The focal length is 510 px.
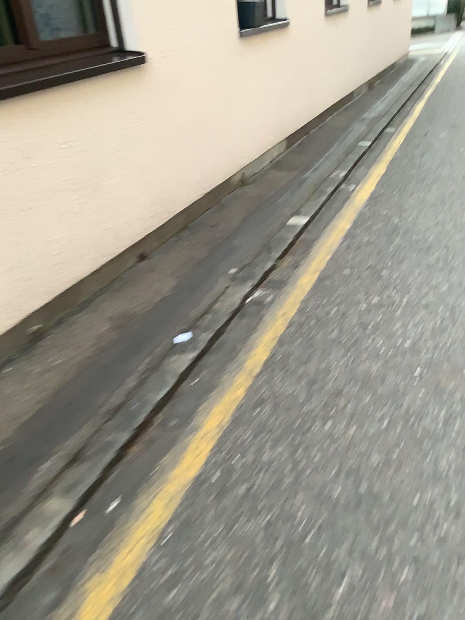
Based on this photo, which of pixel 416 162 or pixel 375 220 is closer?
pixel 375 220

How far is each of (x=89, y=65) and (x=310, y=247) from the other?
1.59 metres

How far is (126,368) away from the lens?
2.11 m

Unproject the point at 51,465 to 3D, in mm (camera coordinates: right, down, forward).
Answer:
(-588, 527, 1676)

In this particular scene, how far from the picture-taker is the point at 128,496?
5.19 ft

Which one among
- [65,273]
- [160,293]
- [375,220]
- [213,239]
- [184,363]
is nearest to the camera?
[184,363]

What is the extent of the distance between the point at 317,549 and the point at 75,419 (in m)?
0.97

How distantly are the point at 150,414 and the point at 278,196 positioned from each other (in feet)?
8.32

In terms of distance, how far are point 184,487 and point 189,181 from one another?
2345mm

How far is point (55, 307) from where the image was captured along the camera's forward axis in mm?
2438

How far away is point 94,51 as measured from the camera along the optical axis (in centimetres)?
257

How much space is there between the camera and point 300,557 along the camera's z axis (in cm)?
134

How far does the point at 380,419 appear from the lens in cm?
176

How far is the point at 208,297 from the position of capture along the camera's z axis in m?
2.62

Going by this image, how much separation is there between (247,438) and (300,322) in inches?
30.7

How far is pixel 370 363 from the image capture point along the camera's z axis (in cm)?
204

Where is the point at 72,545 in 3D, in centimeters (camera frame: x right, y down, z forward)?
(-44, 67, 143)

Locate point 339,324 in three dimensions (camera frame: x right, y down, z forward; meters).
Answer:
(0.49, 0.10, 2.33)

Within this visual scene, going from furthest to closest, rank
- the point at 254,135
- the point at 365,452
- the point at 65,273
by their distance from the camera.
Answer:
the point at 254,135 > the point at 65,273 > the point at 365,452

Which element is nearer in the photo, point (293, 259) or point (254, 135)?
point (293, 259)

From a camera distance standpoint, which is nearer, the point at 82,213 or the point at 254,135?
the point at 82,213

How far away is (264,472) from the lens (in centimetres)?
161

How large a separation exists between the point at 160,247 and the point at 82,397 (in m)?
1.42
